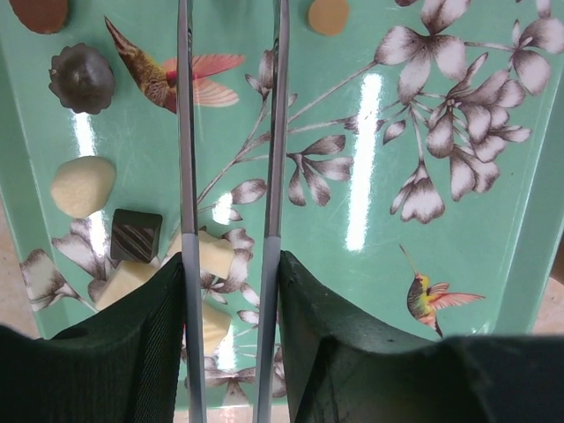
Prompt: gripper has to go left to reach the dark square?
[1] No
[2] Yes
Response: [2] Yes

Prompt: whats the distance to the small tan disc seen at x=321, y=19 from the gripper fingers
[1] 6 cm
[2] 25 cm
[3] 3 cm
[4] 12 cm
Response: [4] 12 cm

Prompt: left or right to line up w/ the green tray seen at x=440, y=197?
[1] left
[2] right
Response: [2] right

